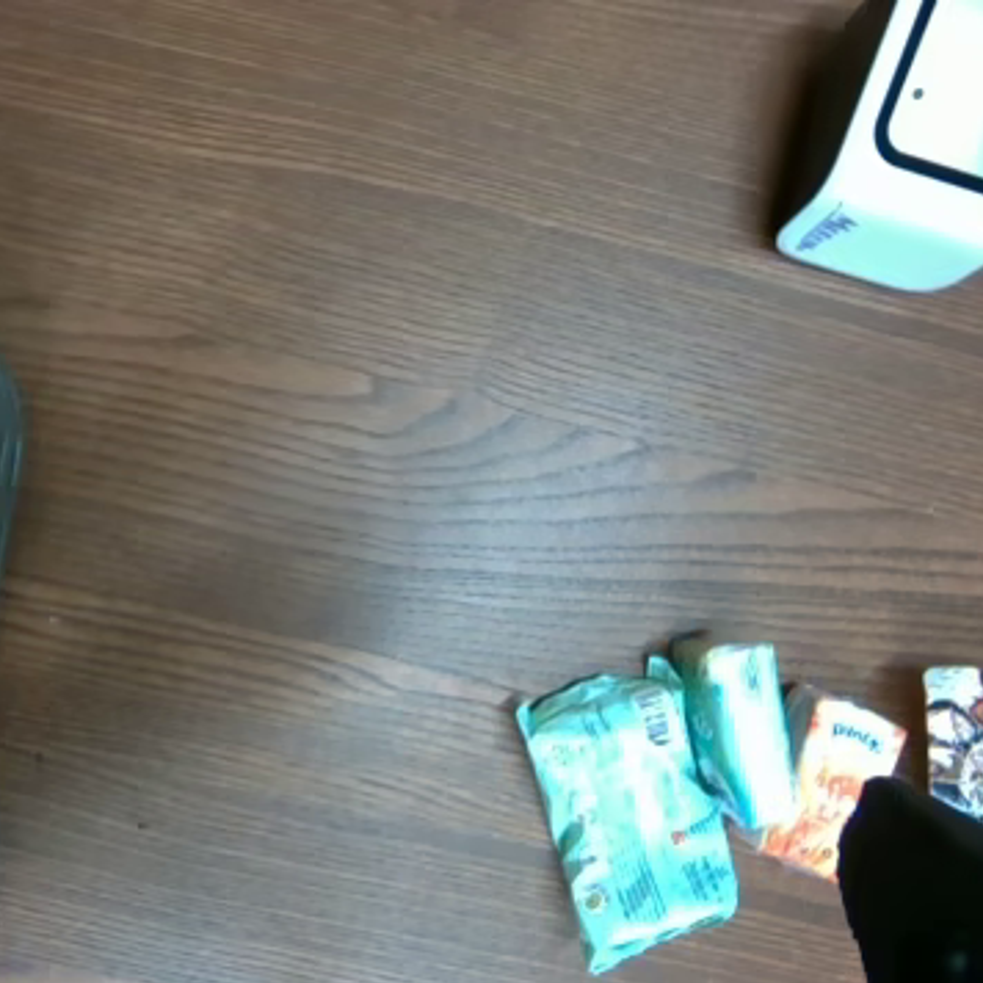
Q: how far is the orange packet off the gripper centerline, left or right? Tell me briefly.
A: 19.5 centimetres to the right, more or less.
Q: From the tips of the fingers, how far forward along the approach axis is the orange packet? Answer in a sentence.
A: The orange packet is 23.7 centimetres ahead.
